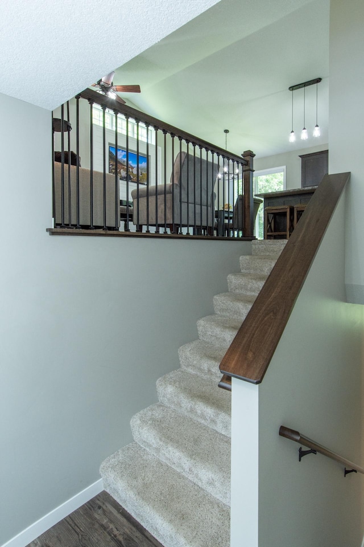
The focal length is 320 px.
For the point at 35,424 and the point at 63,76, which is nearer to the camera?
the point at 63,76

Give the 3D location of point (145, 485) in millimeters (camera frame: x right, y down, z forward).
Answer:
(-222, 1276, 1922)

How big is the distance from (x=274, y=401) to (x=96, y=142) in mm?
6202

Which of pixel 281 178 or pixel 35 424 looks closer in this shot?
pixel 35 424

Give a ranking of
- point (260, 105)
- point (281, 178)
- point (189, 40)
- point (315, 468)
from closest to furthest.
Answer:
point (315, 468)
point (189, 40)
point (260, 105)
point (281, 178)

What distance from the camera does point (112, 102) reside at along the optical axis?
2107 millimetres

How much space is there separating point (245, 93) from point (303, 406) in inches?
225

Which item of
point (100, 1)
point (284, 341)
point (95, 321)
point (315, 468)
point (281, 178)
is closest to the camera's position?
point (100, 1)

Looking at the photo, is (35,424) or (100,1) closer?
(100,1)

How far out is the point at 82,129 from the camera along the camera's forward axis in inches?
235

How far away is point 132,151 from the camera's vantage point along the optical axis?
6.88m

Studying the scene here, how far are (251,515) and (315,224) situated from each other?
4.18ft

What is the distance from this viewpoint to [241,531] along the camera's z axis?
1.12 meters

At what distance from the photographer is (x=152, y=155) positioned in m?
7.29

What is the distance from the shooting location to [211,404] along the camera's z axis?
2.14 m

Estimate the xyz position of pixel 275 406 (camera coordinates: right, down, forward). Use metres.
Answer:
(0.34, 0.49, 1.17)

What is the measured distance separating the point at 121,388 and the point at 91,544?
0.84 m

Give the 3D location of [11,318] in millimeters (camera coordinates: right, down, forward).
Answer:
(-884, 235, 1651)

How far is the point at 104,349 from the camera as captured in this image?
2127mm

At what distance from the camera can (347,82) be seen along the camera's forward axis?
2.07 m

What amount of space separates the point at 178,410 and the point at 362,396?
149 centimetres

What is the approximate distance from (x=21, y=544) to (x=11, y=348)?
1.09 meters

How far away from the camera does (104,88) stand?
4359 mm
